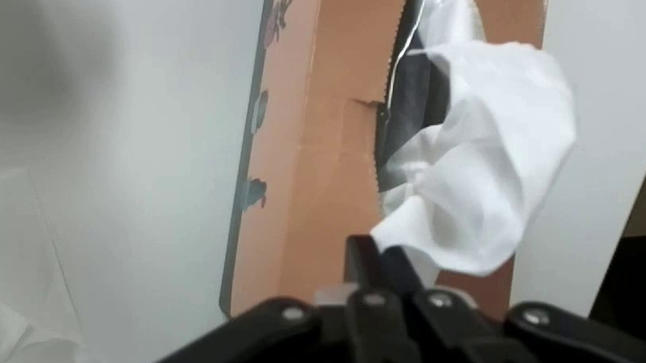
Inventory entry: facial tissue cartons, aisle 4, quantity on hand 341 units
**Question:** Work out whether pixel (193, 348) or the box at (347, 154) is the more distant one. Reply in plain English.
**Answer:** Of pixel (193, 348) and the box at (347, 154), the camera is farther from the box at (347, 154).

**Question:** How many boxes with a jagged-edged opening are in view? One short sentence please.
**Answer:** There is one box with a jagged-edged opening.

**Question:** Where along the depth axis is pixel (641, 83), counting from the camera? Reply in plain English.
**Answer:** The distance between the lens and pixel (641, 83) is 48.6 cm.

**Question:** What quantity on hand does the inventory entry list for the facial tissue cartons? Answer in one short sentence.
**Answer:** The entry lists 341 units on hand.

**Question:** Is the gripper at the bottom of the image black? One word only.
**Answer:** Yes

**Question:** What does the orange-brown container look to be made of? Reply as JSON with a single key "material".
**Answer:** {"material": "cardboard"}

